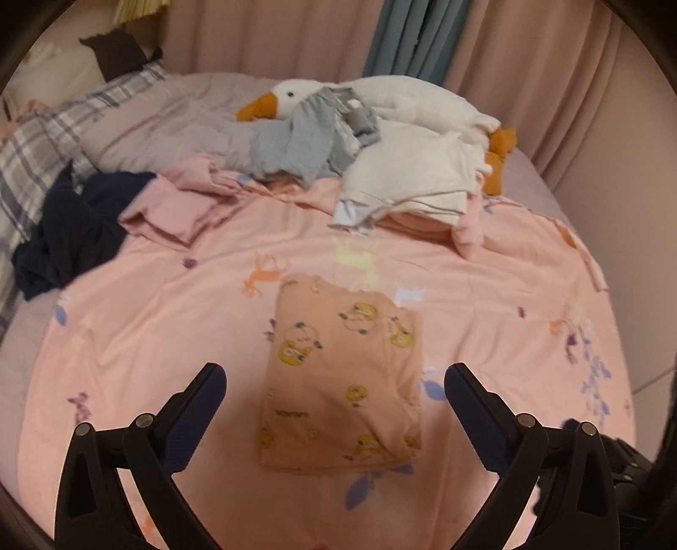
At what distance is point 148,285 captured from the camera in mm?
314

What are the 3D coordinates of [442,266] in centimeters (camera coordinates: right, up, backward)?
(18.9, 4.1, -44.1)

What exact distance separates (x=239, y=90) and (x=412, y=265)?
915 millimetres

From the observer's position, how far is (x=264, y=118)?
57.4cm

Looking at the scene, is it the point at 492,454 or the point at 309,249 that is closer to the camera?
the point at 492,454

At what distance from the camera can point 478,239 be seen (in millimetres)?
426

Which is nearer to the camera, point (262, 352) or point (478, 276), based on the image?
point (262, 352)

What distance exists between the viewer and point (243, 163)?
0.453 m

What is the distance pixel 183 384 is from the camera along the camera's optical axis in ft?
0.840

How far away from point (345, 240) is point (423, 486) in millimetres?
374

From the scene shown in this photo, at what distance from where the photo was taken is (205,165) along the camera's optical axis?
0.382 meters

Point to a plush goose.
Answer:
(296, 97)

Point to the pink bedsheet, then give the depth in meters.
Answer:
(127, 322), 0.273 meters

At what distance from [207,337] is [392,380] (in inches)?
9.17

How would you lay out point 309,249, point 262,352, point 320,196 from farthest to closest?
point 320,196 → point 309,249 → point 262,352

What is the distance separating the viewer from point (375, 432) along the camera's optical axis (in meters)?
0.256

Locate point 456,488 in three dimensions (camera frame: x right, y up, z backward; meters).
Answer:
(0.148, -0.249, -0.229)

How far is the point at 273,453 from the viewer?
23.4 cm

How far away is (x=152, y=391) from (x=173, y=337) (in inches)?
3.04

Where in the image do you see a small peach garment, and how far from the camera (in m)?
(343, 372), 0.282 m
